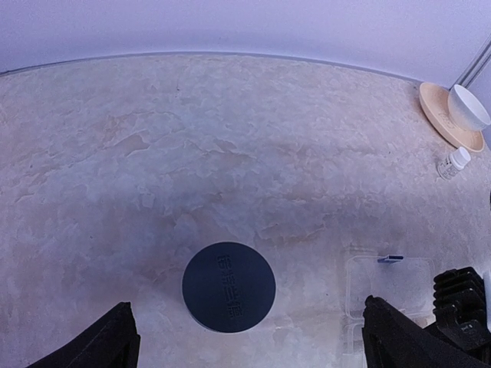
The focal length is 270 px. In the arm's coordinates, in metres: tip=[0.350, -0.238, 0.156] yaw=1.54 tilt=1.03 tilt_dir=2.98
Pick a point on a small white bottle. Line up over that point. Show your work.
Small white bottle: pixel (456, 161)
Where the gripper would land: (233, 323)
Offset right in the image: about 0.367 m
Offset up in the image: about 0.201 m
Image right, in the arm's axes = (cos(yaw), sin(yaw)) = (cos(1.54), sin(1.54)) = (0.031, 1.000)
Image up, in the arm's axes = (-sin(yaw), cos(yaw)) = (-1.000, 0.031)
Move = offset right * image right + offset up * image up = 0.367 * (0.031, 1.000) + 0.201 * (-1.000, 0.031) = (-0.190, 0.373) m
Goal = tip + move = (0.350, -0.238) + (-0.190, 0.373) = (0.160, 0.135) m
Length of the move = sqrt((-0.190)^2 + 0.373^2) = 0.419 m
Lined up before the move (within 0.02 m)? 0.419 >= 0.02, so no
